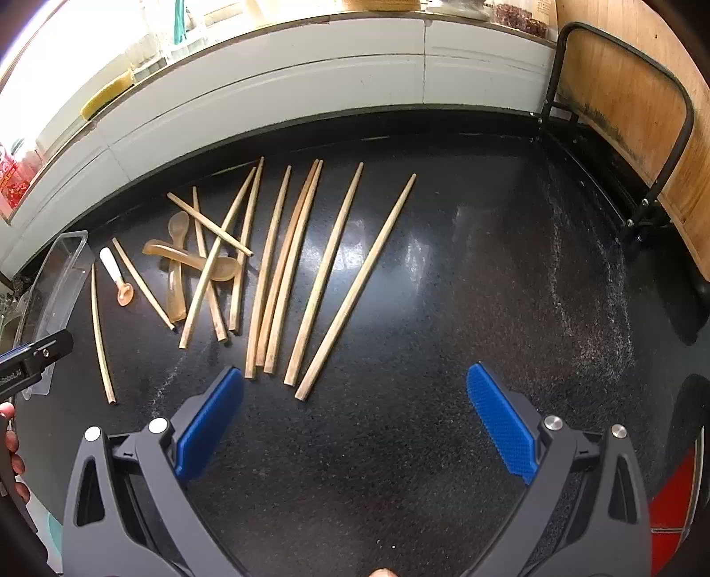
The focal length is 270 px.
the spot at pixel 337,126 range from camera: 29.5cm.
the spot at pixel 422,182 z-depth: 26.6cm.
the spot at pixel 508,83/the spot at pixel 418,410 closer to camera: The spot at pixel 418,410.
